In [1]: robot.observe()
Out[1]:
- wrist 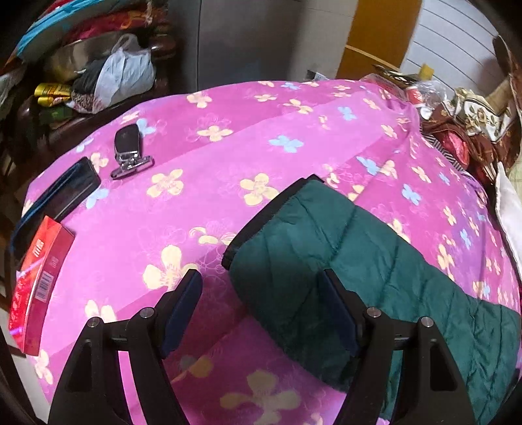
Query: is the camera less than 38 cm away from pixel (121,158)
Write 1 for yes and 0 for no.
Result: 1
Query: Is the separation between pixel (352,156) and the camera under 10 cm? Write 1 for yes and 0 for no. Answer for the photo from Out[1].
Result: 0
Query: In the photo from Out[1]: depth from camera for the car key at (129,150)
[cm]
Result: 17.8
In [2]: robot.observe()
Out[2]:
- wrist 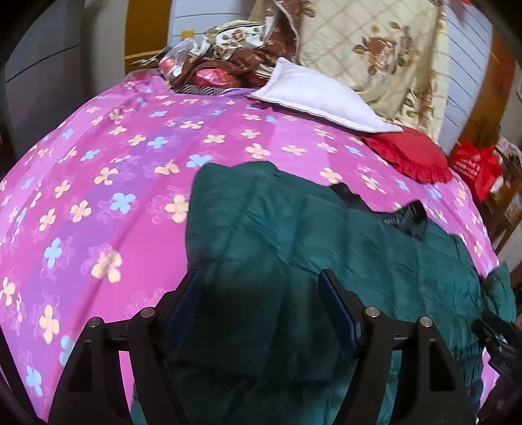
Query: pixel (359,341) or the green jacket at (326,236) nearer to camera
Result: pixel (359,341)
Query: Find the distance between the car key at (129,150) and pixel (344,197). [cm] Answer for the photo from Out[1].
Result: 22.7
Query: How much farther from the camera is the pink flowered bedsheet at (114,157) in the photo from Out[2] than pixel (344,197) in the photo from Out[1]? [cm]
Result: 10.3
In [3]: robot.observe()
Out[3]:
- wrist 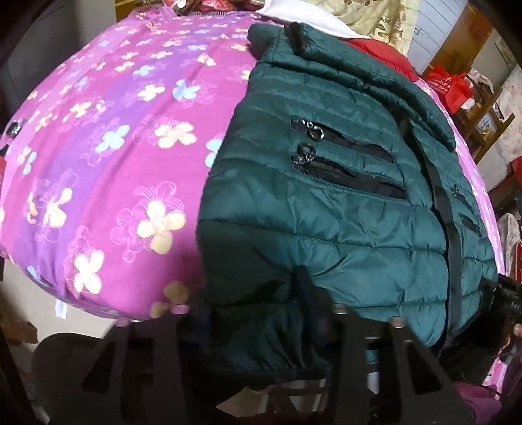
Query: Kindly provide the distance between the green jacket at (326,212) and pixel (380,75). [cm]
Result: 26.0
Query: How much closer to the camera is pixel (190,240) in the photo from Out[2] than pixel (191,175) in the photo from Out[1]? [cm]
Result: 4.0
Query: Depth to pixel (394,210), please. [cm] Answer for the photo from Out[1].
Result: 19.7
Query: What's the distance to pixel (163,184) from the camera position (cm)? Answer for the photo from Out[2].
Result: 24.1
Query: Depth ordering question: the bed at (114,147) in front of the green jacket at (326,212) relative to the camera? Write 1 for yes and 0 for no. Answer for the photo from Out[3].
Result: 0
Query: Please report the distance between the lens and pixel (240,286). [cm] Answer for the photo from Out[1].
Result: 11.9
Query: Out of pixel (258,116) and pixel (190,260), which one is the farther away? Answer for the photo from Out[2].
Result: pixel (258,116)
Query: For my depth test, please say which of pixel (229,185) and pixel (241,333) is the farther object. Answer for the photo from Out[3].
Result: pixel (229,185)
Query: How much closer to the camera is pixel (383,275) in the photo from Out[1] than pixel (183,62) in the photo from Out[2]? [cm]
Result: 43.3
